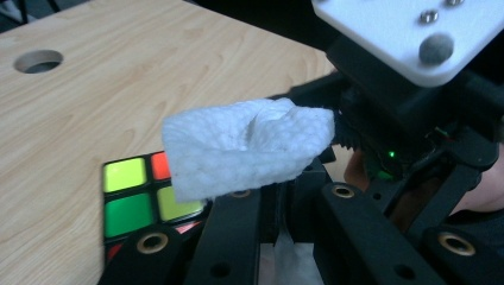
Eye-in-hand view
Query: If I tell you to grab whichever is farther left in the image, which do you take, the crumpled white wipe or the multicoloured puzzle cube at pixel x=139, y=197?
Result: The multicoloured puzzle cube
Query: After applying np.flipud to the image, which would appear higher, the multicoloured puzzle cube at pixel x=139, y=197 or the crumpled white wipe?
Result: The multicoloured puzzle cube
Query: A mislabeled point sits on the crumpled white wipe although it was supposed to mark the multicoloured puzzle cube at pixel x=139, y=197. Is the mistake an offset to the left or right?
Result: Right
